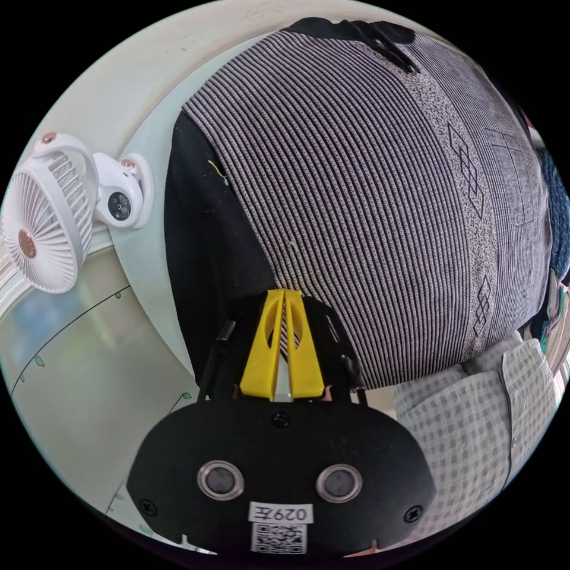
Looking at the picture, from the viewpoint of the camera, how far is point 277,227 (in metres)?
0.153

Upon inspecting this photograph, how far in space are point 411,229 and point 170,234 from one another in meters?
0.282

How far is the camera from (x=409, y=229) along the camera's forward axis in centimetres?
12.5

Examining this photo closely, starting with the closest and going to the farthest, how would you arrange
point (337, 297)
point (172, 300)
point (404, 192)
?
1. point (404, 192)
2. point (337, 297)
3. point (172, 300)

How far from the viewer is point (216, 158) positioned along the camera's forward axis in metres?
0.126

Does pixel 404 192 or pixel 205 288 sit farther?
pixel 205 288

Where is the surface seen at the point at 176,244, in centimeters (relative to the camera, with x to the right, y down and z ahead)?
(-15.1, -6.0, 18.7)

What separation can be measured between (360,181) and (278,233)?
0.089 meters

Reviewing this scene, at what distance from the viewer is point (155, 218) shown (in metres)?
0.184

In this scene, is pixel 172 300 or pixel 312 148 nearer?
pixel 312 148

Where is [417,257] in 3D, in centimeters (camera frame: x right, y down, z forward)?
(12.7, -3.1, 13.4)

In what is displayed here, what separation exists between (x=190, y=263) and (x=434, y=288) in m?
0.292

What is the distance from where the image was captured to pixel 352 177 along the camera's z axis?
0.119m

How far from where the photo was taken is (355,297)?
0.168 m

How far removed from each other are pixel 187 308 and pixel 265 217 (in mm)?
189

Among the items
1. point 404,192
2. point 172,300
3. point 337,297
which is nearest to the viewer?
point 404,192

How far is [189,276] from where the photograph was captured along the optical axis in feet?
0.667

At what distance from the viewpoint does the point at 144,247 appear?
0.702 feet

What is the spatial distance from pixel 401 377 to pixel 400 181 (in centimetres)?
26.6

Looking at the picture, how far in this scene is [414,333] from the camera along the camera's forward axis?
0.170 metres

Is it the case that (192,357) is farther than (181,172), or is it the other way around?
(192,357)

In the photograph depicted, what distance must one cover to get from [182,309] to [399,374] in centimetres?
36.1

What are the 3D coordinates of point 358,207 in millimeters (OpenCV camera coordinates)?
(61, -72, 129)
